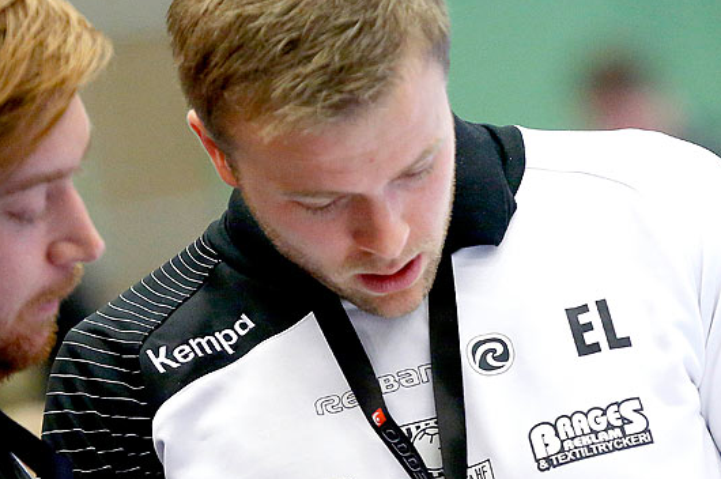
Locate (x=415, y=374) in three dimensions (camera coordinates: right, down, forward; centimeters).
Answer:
(7, 17, 367)

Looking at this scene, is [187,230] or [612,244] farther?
[187,230]

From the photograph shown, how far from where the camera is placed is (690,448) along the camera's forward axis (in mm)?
3572

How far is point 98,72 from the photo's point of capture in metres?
3.26

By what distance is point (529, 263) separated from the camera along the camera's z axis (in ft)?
12.3

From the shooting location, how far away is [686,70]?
15306mm

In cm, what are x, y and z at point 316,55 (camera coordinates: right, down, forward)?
(-5, -22, 345)

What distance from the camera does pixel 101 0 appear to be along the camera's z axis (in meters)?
14.2

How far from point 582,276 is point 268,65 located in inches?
20.9

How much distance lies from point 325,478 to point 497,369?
0.28m

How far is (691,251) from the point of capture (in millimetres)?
3700

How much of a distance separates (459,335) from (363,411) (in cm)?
17

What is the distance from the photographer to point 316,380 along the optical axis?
3.67 m

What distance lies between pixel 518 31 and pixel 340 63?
1192 centimetres

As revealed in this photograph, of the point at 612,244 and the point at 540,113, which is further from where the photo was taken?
the point at 540,113

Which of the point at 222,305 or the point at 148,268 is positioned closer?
the point at 222,305

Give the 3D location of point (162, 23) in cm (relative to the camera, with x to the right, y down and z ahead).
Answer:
(-96, -104, 1403)

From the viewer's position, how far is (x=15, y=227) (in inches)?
122

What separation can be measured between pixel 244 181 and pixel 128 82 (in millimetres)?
10341

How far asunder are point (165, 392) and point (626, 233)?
0.63 m

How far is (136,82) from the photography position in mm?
13959
